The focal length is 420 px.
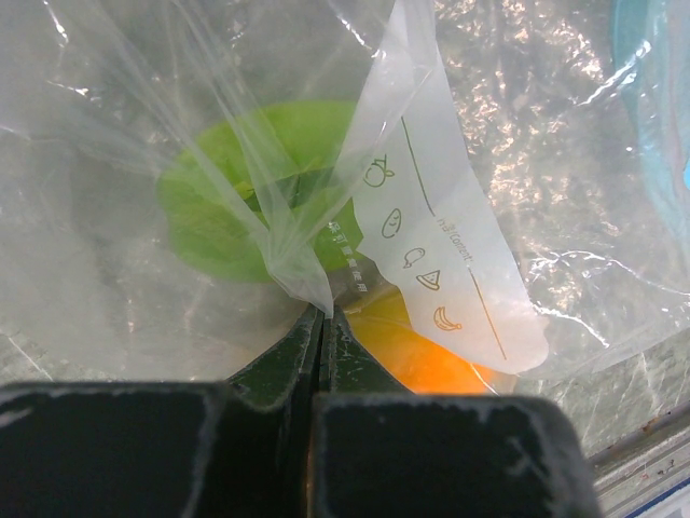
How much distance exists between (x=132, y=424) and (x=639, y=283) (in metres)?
0.30

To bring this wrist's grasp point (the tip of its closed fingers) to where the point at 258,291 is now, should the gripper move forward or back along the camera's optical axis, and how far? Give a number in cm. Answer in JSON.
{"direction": "forward", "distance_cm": 3.0}

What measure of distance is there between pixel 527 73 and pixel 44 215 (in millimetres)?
204

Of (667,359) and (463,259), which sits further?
(667,359)

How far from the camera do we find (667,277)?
261 millimetres

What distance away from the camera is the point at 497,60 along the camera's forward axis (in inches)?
7.15

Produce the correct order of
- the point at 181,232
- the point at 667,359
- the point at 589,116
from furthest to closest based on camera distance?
the point at 667,359 → the point at 589,116 → the point at 181,232

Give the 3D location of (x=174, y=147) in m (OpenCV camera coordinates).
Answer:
(-0.061, -0.041, 0.152)

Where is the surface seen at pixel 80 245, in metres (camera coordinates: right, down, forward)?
(-0.096, -0.006, 0.152)

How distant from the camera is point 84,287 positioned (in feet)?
0.52

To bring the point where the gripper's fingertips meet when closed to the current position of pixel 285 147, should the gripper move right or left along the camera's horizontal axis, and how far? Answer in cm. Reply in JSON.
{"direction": "left", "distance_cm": 2.4}

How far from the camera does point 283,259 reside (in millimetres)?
166

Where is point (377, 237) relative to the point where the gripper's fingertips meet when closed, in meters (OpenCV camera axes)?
(0.011, -0.028, 0.009)

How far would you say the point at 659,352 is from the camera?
287 millimetres

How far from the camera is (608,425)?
0.968 ft

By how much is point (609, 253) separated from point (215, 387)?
0.860ft

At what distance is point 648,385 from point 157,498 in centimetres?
35.8

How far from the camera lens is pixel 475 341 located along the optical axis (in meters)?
0.14

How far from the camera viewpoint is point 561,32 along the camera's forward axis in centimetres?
18.7

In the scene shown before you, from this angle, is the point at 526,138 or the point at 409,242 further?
the point at 526,138

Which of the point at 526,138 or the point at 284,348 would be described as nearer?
the point at 284,348

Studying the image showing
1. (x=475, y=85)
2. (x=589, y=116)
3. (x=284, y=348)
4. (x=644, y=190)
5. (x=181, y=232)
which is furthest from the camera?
(x=644, y=190)

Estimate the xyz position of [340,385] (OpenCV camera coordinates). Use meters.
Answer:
(-0.001, 0.023, 0.078)

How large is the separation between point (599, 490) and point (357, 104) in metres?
0.34

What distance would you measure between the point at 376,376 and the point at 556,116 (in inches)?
6.96

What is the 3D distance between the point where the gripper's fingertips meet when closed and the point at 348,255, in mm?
29

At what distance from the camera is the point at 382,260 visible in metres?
0.16
